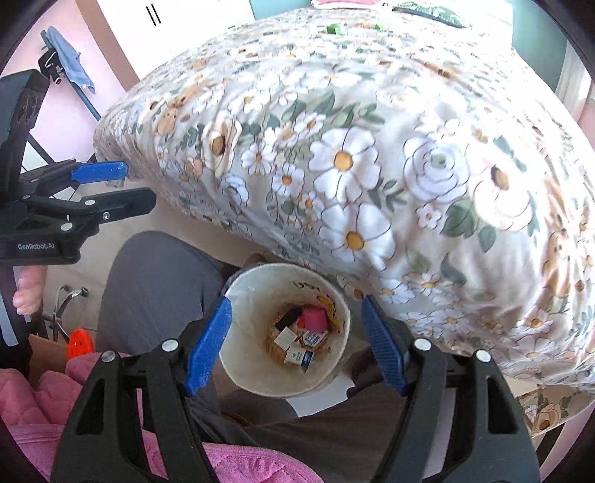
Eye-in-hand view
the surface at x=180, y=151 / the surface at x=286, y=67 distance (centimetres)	23.2
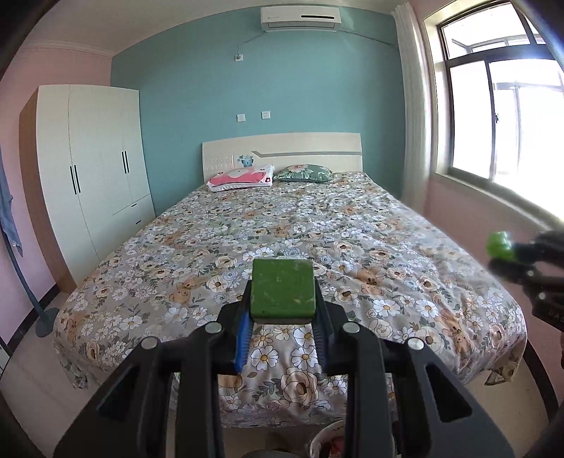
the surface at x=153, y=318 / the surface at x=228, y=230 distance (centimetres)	65.5
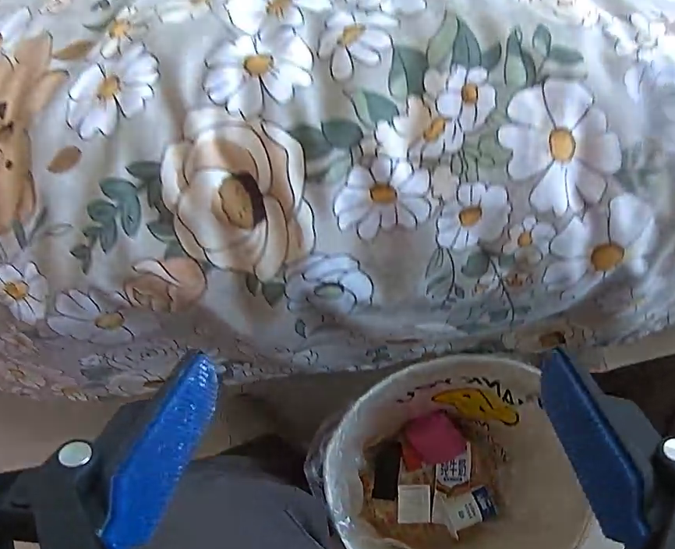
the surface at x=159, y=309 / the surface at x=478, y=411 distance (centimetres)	41.2
